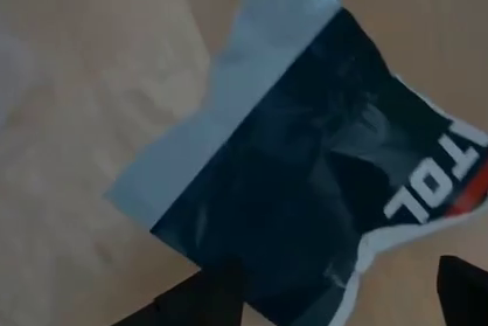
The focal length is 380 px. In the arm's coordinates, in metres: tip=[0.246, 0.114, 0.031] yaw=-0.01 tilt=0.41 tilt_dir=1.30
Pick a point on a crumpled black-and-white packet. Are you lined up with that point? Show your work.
Crumpled black-and-white packet: at (311, 205)
Spot straight below the gripper: (319, 259)
Error right in the picture ≈ -0.003 m
Error up in the picture ≈ 0.020 m
Picture right, in the arm's axes = (cos(yaw), sin(yaw)) = (cos(-0.01), sin(-0.01)) = (1.000, -0.010)
Picture up, in the arm's axes = (-sin(yaw), cos(yaw)) = (0.010, 1.000)
Move = error right · picture right + error up · picture up = -0.003 · (1.000, -0.010) + 0.020 · (0.010, 1.000) = (-0.003, 0.020) m
New position = tip + move = (0.246, 0.114) + (-0.003, 0.020) = (0.243, 0.134) m
Distance to move = √((-0.003)² + 0.020²) = 0.02022 m
Lined up (within 0.02 m)? 0.02022 ≥ 0.02, so no
